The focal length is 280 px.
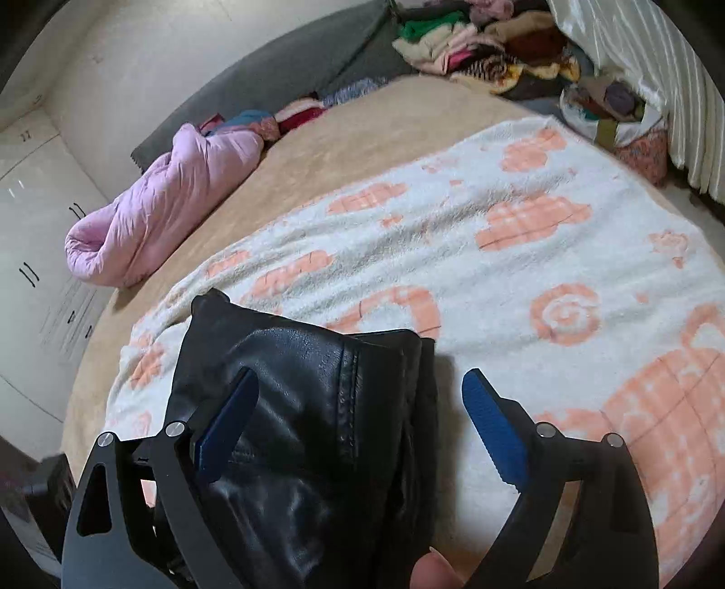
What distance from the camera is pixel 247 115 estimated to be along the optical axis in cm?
107.4

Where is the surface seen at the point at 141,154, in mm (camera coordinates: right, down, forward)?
(-1706, -1121, 1440)

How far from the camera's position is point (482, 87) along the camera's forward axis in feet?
2.928

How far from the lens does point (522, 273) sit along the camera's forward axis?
222 millimetres

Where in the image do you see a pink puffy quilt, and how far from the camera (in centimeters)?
(168, 204), 72.6 centimeters

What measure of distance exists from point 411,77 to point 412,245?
146.4 cm

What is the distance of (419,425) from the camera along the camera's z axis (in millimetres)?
163

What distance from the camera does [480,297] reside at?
22.9cm

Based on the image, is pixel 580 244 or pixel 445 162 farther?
pixel 445 162

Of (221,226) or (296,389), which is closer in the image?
(296,389)

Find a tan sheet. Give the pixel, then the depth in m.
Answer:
(362, 131), 0.711 m

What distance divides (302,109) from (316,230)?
1253 millimetres

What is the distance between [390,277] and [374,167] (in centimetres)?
31.2

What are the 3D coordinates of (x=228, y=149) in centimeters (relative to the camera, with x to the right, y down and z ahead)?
(-50.8, -57.2, 87.3)

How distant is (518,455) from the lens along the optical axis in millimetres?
61

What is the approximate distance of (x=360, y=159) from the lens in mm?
559

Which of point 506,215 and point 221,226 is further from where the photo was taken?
point 221,226

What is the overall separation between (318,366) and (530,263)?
208 millimetres

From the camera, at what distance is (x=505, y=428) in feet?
0.238
